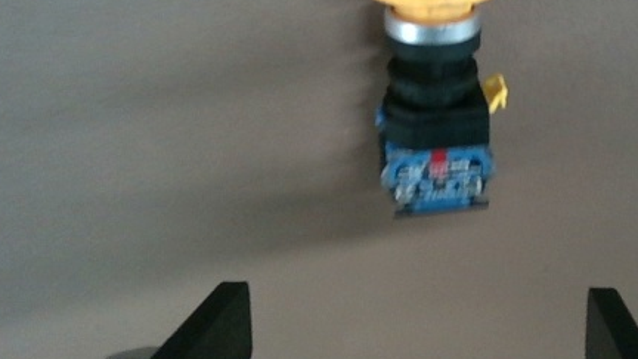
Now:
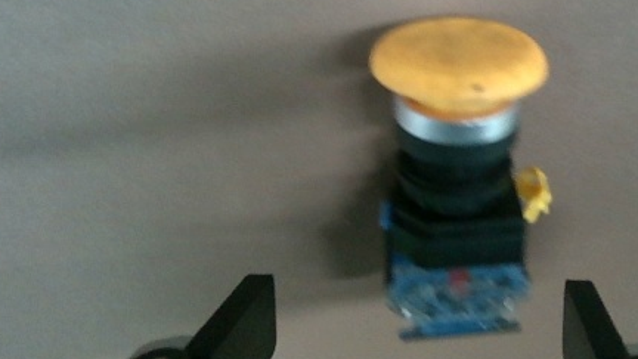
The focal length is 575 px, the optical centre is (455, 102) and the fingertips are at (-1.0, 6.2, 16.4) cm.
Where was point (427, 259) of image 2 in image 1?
[414, 142]
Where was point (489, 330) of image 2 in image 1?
[464, 206]
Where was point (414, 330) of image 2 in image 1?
[404, 207]
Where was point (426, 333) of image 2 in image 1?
[413, 210]
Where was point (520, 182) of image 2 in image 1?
[486, 87]
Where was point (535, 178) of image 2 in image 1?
[497, 80]
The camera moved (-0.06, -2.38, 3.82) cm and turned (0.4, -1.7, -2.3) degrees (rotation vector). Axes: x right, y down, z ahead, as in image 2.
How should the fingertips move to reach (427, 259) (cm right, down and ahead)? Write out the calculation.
Match in image 1: (414, 142)
Lens distortion: small
Without the rotation = (414, 142) rotated by (-0.4, 1.7, 2.3) degrees = (429, 145)
Shift in y = 145 - 259 = -114 px
Pixels from centre = 145 - 102 = 43 px
Depth = (focal length × move down - pixels from centre × move ahead) / shift = (575 × (-2.38) - 43 × 3.82) / (-114) = (-1368.5 - 164.26) / (-114) = -1532.76 / (-114) = 13.4 cm
Right of the camera = (x - centre x) × depth / focal length = (427 - 455) × 13.4 / 575 = -0.7 cm
Down from the camera = (y - centre y) × depth / focal length = (259 - 102) × 13.4 / 575 = 3.7 cm
From the fingertips = (right, down, depth) - fingertips = (-0.7, 3.7, 13.4) - (-1.0, 6.2, 16.4) = (0.3, -2.5, -3.0) cm
Between the fingers? no
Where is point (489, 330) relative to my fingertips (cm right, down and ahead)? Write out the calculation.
Match in image 1: (464, 206)
Lens distortion: small
Without the rotation = (464, 206) rotated by (-0.4, 1.7, 2.3) degrees = (477, 211)
Shift in y = 211 - 330 = -119 px
Pixels from centre = 211 - 102 = 109 px
Depth = (focal length × move down - pixels from centre × move ahead) / shift = (575 × (-2.38) - 109 × 3.82) / (-119) = (-1368.5 - 416.38) / (-119) = -1784.88 / (-119) = 15.0 cm
Right of the camera = (x - centre x) × depth / focal length = (489 - 455) × 15.0 / 575 = 0.9 cm
Down from the camera = (y - centre y) × depth / focal length = (330 - 102) × 15.0 / 575 = 5.9 cm
From the fingertips = (right, down, depth) - fingertips = (0.9, 5.9, 15.0) - (-1.0, 6.2, 16.4) = (1.9, -0.3, -1.4) cm
Between the fingers? yes
